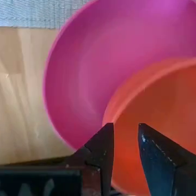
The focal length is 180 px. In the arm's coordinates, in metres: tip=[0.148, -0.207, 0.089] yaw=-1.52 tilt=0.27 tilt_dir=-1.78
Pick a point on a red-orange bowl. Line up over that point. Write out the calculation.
Red-orange bowl: pixel (185, 120)
Spot straight below the gripper: (97, 83)
Offset right in the picture ≈ 0.092 m
Offset up in the picture ≈ -0.040 m
Picture right, in the arm's axes = (cos(yaw), sin(yaw)) = (cos(-1.52), sin(-1.52)) = (0.051, -0.999)
Picture up, in the arm's axes = (-sin(yaw), cos(yaw)) = (0.999, 0.051)
Move = offset right × picture right + offset up × picture up = 0.092 × (0.051, -0.999) + (-0.040) × (0.999, 0.051) = (-0.035, -0.094) m
Goal = tip + move = (0.148, -0.207) + (-0.035, -0.094) = (0.113, -0.301) m
Length of the move = √((-0.035)² + (-0.094)²) = 0.100 m
Already lined up (within 0.02 m)? 0.100 ≥ 0.02, so no
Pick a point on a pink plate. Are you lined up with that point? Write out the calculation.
Pink plate: pixel (114, 60)
Spot straight below the gripper: (97, 83)
Offset right in the picture ≈ 0.019 m
Offset up in the picture ≈ 0.024 m
Picture right, in the arm's axes = (cos(yaw), sin(yaw)) = (cos(-1.52), sin(-1.52)) = (0.051, -0.999)
Picture up, in the arm's axes = (-sin(yaw), cos(yaw)) = (0.999, 0.051)
Move = offset right × picture right + offset up × picture up = 0.019 × (0.051, -0.999) + 0.024 × (0.999, 0.051) = (0.025, -0.018) m
Goal = tip + move = (0.148, -0.207) + (0.025, -0.018) = (0.173, -0.225) m
Length of the move = √(0.025² + (-0.018)²) = 0.031 m
Lined up (within 0.02 m)? 0.031 ≥ 0.02, so no
